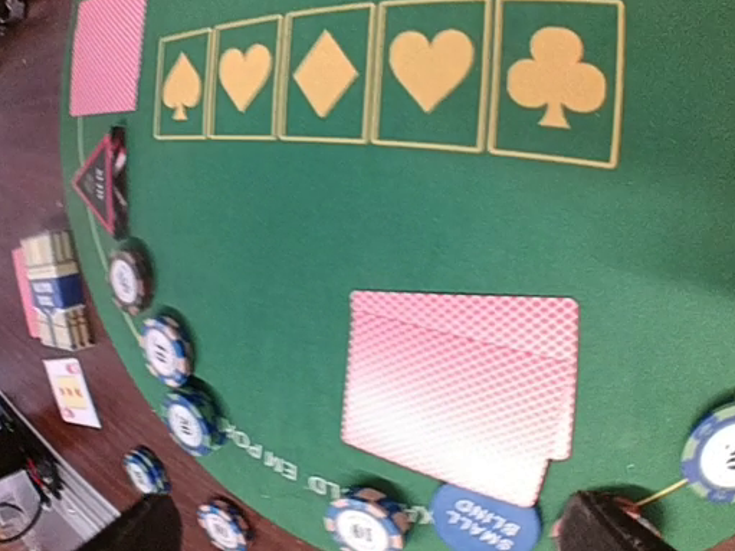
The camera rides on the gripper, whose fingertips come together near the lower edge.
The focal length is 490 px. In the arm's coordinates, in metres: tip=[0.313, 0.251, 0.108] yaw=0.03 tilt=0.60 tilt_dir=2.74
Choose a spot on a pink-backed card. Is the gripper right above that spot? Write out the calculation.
Pink-backed card: pixel (112, 16)
Where the gripper would land: (504, 378)
Offset right in the picture ≈ -0.234 m
Offset up in the picture ≈ 0.185 m
Picture right, in the arm's axes = (cos(yaw), sin(yaw)) = (cos(0.03), sin(0.03)) = (1.000, 0.030)
Picture up, in the arm's axes = (-sin(yaw), cos(yaw)) = (-0.030, 1.000)
Move = offset right × picture right + offset up × picture up = -0.234 × (1.000, 0.030) + 0.185 × (-0.030, 1.000) = (-0.240, 0.178) m
New position = tip + move = (0.313, 0.251) + (-0.240, 0.178) = (0.073, 0.429) m
Distance to move = √((-0.240)² + 0.178²) = 0.299 m
Lined up (within 0.02 m)? 0.299 ≥ 0.02, so no
